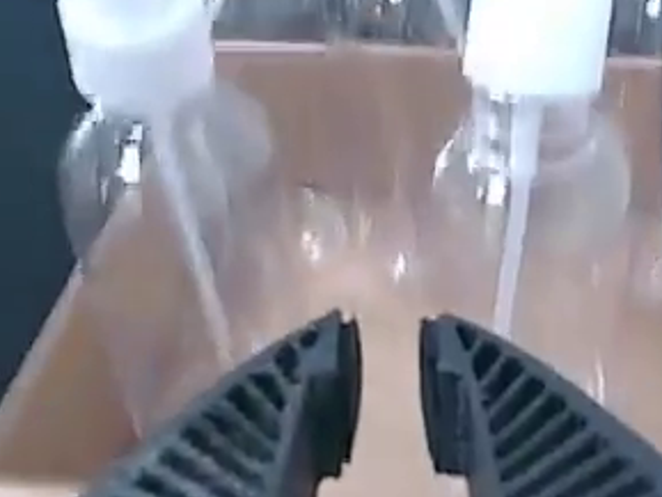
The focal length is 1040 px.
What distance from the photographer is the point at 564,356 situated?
0.261 metres

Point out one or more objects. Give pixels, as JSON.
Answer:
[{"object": "bottle", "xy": [527, 111]}]

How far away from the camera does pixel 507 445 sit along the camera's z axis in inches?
4.30

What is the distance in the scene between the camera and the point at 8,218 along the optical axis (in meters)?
0.325

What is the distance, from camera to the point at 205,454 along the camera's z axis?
0.100 metres

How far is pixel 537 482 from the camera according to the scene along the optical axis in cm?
10.3
